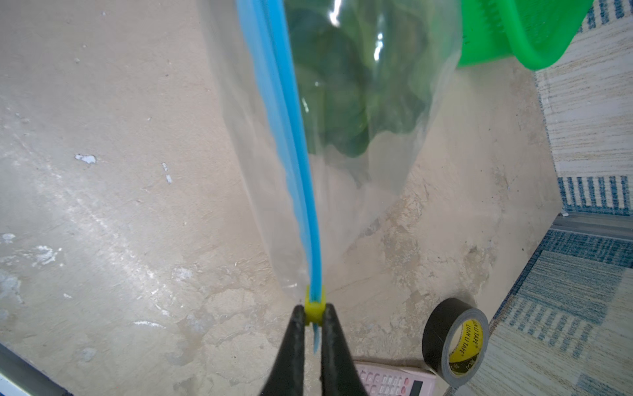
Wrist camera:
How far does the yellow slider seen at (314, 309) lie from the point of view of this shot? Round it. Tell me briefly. Looks like 9cm.
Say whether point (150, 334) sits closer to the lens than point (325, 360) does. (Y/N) N
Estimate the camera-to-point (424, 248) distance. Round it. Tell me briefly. 32cm from the camera.
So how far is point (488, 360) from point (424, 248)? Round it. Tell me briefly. Roughly 25cm.
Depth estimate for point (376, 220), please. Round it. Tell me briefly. 28cm from the camera.
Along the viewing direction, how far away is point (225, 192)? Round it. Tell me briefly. It's 20cm away.
